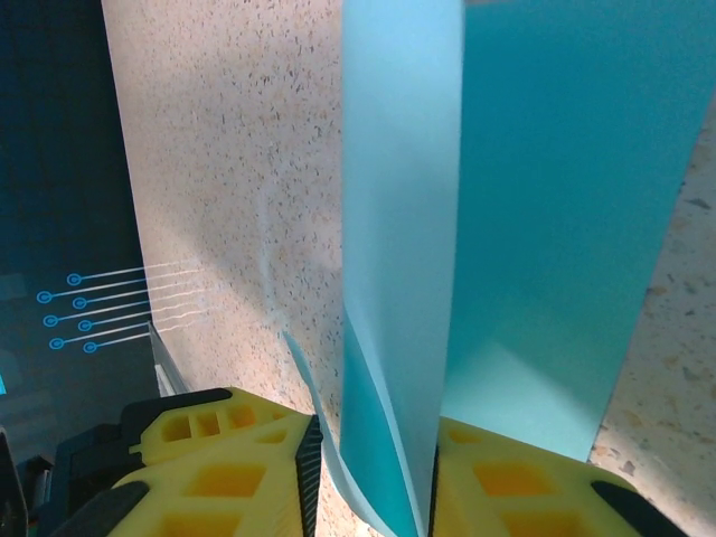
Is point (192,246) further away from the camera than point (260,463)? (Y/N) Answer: Y
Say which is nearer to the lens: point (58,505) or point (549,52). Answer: point (549,52)
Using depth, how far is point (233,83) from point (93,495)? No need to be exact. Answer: roughly 19 cm
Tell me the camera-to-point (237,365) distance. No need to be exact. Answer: roughly 32 cm
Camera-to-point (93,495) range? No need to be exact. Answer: roughly 14 cm
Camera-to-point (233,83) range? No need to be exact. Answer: roughly 23 cm
